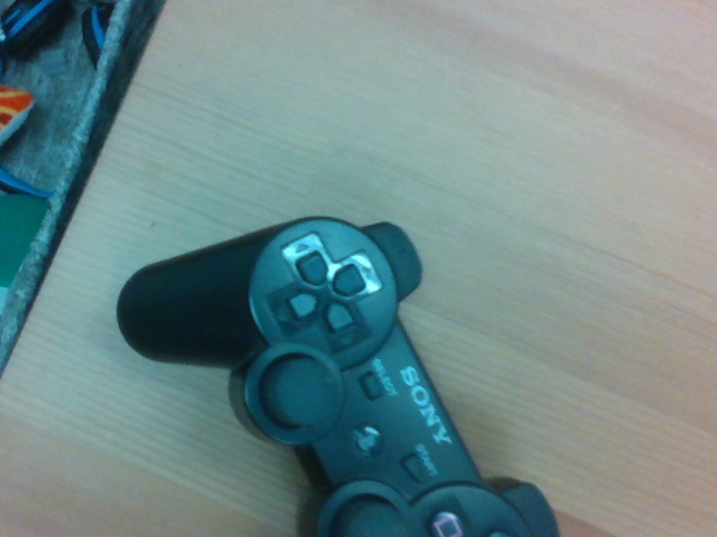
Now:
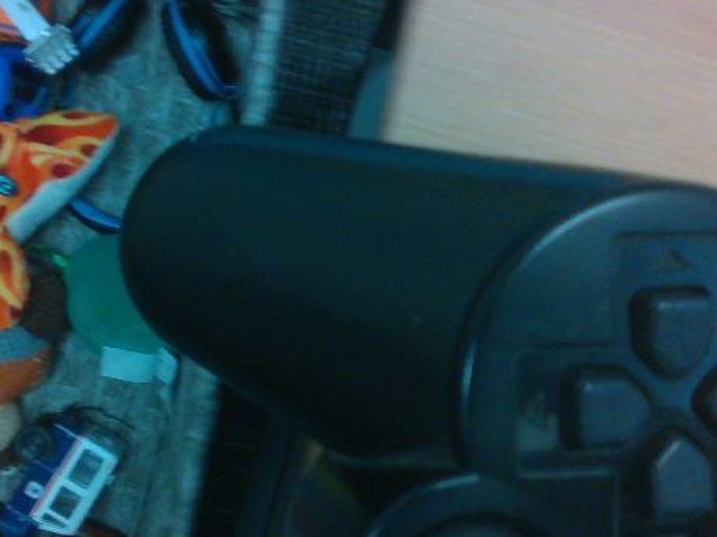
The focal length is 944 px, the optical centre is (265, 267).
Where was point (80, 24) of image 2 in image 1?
[12, 15]
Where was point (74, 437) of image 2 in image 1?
out of view
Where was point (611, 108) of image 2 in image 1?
[299, 44]
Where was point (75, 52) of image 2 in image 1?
[3, 36]
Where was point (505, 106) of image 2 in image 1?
[233, 35]
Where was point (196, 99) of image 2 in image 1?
hidden
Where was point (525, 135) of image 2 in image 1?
[244, 54]
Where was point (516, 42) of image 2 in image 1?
out of view
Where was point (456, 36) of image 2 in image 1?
out of view
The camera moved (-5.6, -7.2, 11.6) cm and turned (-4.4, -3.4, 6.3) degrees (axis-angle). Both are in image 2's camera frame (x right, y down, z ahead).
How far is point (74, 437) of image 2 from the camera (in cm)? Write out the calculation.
In image 1: out of view, so can't triangulate
Depth ≈ 63.5 cm
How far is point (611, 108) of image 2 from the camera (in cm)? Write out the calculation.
In image 1: (299, 44)
Lens distortion: small
Without the rotation = (299, 44) rotated by (4.4, 3.4, -6.3) degrees = (327, -40)
Parallax in x = 327 − 611 = -284 px
Pixels from centre = 327 − 265 = 62 px
Depth = (focal length × move right − pixels from centre × move ahead) ÷ parallax = (944 × (-5.6) − 62 × 11.6) ÷ (-284) = (-5286.4 − 719.2) ÷ (-284) = -6005.6 ÷ (-284) = 21.1 cm
